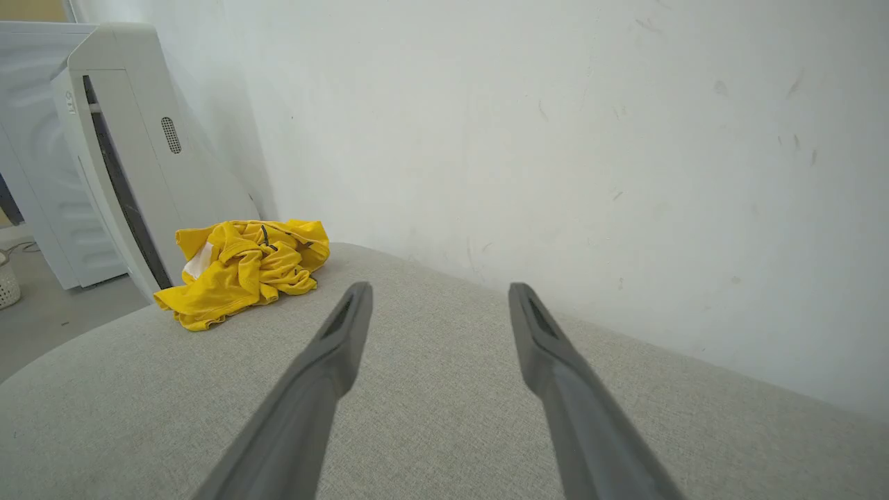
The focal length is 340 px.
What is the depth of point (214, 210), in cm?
96.6
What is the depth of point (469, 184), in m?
0.605
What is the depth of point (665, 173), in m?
0.419
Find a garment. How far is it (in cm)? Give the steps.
Pixel: (243, 267)
Endpoints: (232, 221), (247, 308)
Size in the image = √((247 − 232)² + (308 − 221)²) = 88 px
Real size ≈ 11.5 cm
Depth = focal length × real size / size in the image = 340 × 11.5 / 88 = 44.4 cm
